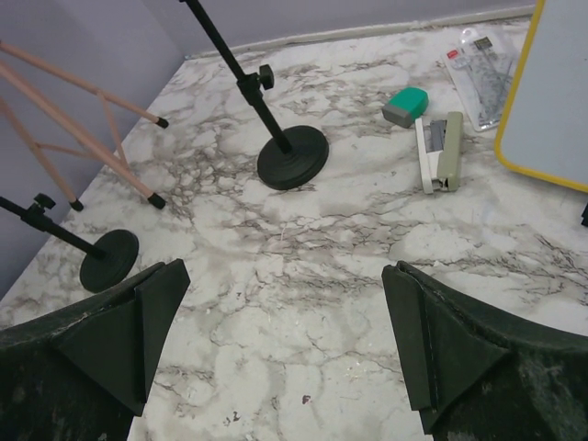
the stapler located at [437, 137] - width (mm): 42
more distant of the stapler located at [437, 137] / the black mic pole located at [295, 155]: black mic pole
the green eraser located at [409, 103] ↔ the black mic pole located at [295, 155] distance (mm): 167
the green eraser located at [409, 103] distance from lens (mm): 470
